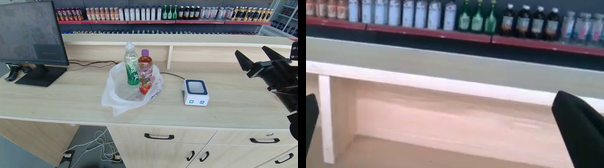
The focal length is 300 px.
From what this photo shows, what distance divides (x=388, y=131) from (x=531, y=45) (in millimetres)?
1407

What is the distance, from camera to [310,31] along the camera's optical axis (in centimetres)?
202.0

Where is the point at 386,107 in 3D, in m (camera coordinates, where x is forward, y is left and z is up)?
(0.506, 0.117, -0.040)

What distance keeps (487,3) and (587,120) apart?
1901 mm

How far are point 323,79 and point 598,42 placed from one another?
1694mm

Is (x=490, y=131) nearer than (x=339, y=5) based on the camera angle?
Yes

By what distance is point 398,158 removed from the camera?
1.567ft

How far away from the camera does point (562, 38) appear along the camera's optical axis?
181.3 cm

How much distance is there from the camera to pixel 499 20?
1.929 metres

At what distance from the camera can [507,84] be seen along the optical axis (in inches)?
16.20

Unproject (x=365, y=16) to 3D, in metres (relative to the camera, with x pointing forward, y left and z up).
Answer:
(1.875, 0.561, 0.420)

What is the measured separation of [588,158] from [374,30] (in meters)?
1.893

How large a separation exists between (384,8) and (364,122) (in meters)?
1.470

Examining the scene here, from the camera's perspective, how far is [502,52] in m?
1.941

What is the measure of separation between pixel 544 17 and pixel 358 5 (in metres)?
1.101

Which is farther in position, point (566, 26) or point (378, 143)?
point (566, 26)

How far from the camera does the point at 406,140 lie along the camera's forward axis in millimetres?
522

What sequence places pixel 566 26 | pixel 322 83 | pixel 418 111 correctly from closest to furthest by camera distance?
pixel 322 83
pixel 418 111
pixel 566 26

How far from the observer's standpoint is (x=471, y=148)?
0.518 m

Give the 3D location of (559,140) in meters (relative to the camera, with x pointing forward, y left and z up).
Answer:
(0.503, -0.164, -0.092)

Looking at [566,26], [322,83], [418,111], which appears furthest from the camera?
[566,26]

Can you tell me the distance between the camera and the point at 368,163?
0.453 m
